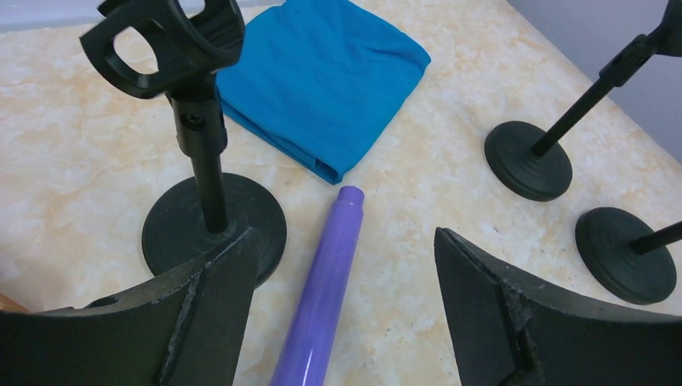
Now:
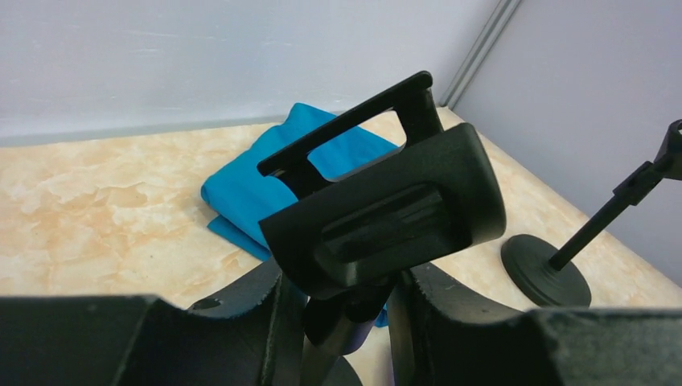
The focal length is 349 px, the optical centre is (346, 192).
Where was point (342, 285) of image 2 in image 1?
[139, 89]
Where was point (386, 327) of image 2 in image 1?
[339, 185]
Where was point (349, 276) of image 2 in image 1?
[142, 82]
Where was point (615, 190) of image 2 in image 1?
[601, 71]
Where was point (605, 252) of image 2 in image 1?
[624, 148]
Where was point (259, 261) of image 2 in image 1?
[239, 126]
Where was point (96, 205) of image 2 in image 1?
hidden
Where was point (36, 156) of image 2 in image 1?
[69, 35]
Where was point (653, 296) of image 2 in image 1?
[661, 194]
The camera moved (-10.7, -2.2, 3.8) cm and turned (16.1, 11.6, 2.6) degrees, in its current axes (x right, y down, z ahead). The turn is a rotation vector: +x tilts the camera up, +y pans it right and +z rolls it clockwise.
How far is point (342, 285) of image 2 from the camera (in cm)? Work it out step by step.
Same point in image 1: (139, 89)
Lens distortion: small
Without the rotation = (139, 89) rotated by (-16.1, -11.6, -2.6) degrees = (38, 194)
Shift in x = 38 - 342 = -304 px
Pixels from centre = 38 - 346 = -308 px
Depth = (focal length * move right - pixels from centre * move ahead) / shift = (349 * (-10.7) - (-308) * 3.8) / (-304) = (-3734.3 - (-1170.4)) / (-304) = -2563.9 / (-304) = 8.4 cm
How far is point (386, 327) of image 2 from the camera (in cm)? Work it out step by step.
Same point in image 1: (339, 185)
Lens distortion: small
Without the rotation = (339, 185) rotated by (-16.1, -11.6, -2.6) degrees = (267, 289)
Shift in x = 267 - 386 = -119 px
Pixels from centre = 267 - 346 = -79 px
Depth = (focal length * move right - pixels from centre * move ahead) / shift = (349 * (-10.7) - (-79) * 3.8) / (-119) = (-3734.3 - (-300.2)) / (-119) = -3434.1 / (-119) = 28.9 cm
